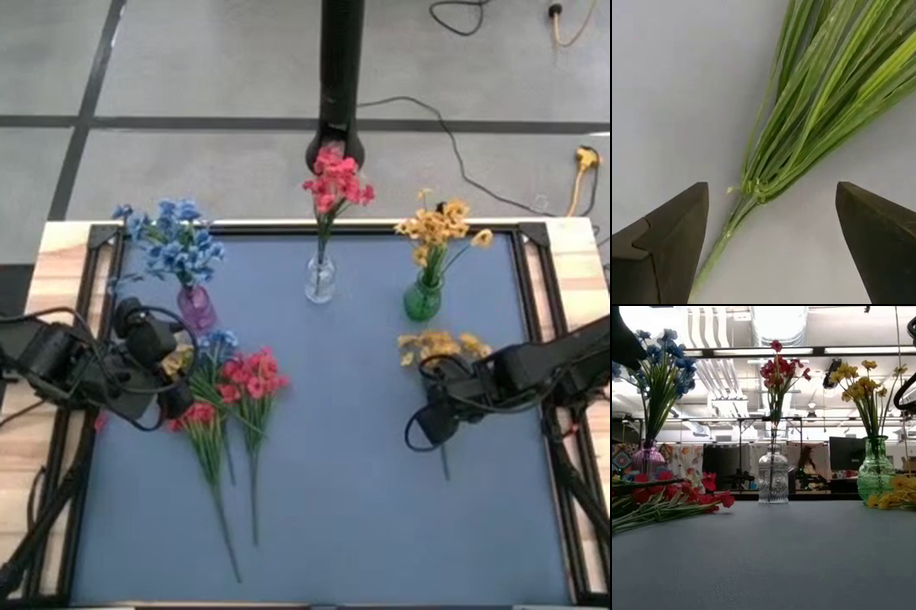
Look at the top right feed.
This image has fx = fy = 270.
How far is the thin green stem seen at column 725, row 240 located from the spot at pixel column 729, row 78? My estimate is 86 mm.
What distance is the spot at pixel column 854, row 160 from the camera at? Depth: 131 mm.
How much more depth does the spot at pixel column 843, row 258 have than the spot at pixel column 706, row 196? The gap is 39 mm.
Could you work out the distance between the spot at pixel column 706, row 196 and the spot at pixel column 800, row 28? Roughly 78 mm in a straight line.
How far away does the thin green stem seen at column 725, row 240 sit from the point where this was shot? Depth: 150 mm.
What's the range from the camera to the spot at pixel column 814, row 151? Close to 119 mm.
